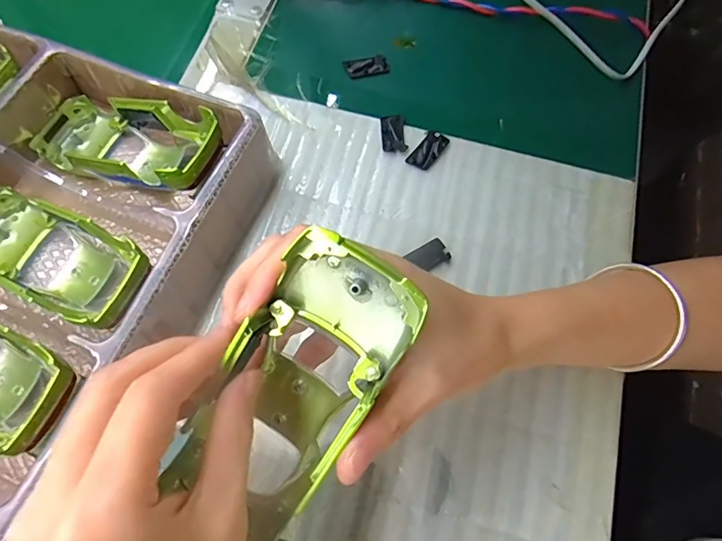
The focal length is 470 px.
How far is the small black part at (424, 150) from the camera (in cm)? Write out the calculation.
Opposite edges: (442, 134), (414, 167)
Physical size: about 3.0 cm
Size in pixels = sqrt((442 - 414)^2 + (167 - 134)^2) = 43 px
Depth = focal length * physical size / size in pixels = 470 * 3.0 / 43 = 32.8 cm
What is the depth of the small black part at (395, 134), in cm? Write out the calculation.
Opposite edges: (390, 115), (395, 153)
Physical size: about 2.7 cm
Size in pixels = sqrt((395 - 390)^2 + (153 - 115)^2) = 38 px
Depth = focal length * physical size / size in pixels = 470 * 2.7 / 38 = 33.4 cm
